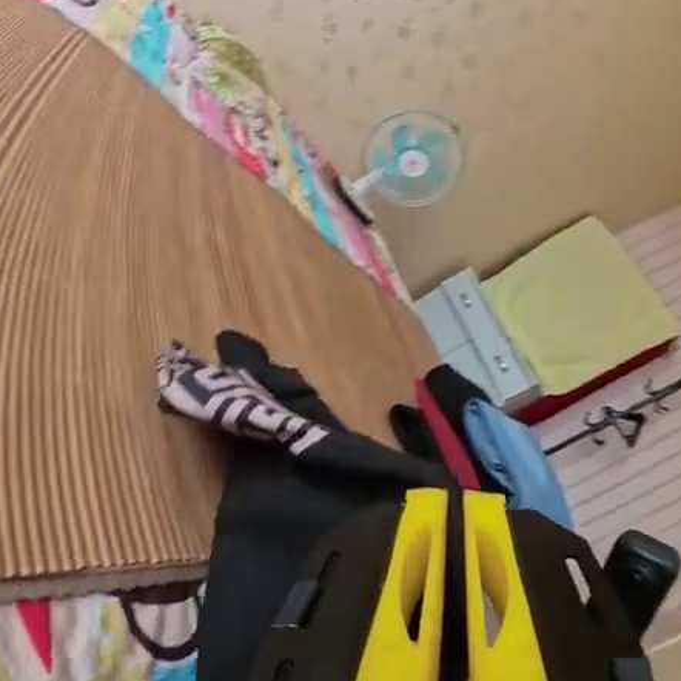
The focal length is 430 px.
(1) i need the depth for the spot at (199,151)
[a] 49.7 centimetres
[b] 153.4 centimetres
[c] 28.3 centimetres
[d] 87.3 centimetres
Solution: d
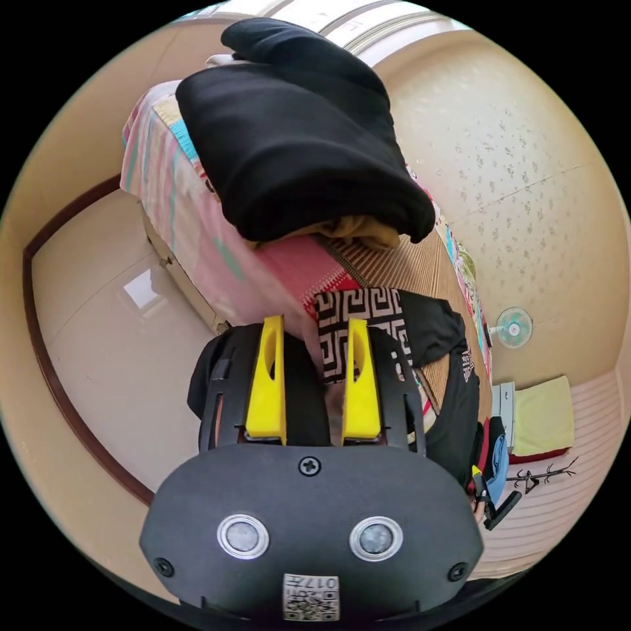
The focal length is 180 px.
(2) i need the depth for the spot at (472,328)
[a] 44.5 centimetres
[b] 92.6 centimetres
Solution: b
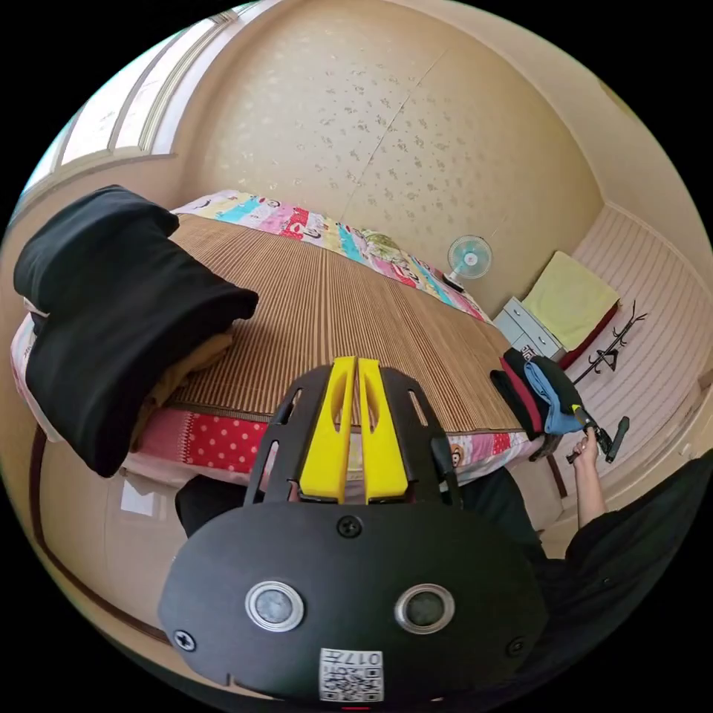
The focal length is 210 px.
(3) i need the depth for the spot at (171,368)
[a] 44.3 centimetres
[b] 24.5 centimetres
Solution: b
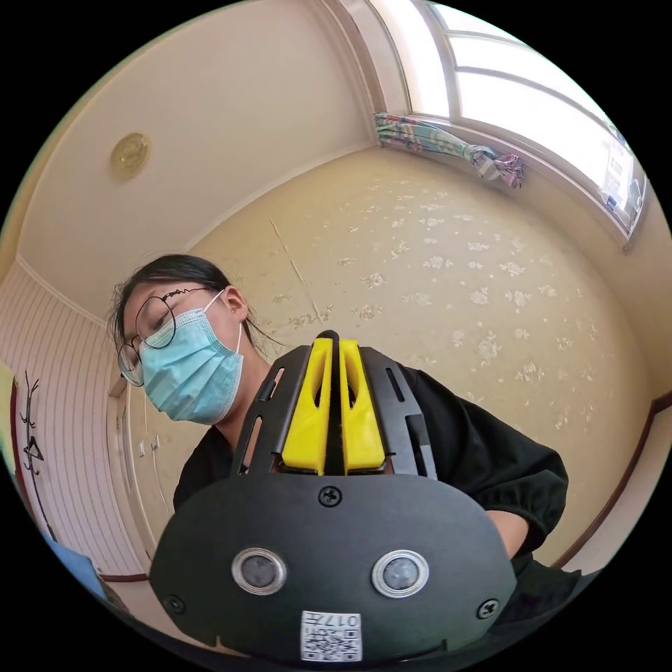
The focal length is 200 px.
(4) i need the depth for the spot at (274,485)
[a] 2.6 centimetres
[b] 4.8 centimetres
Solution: b
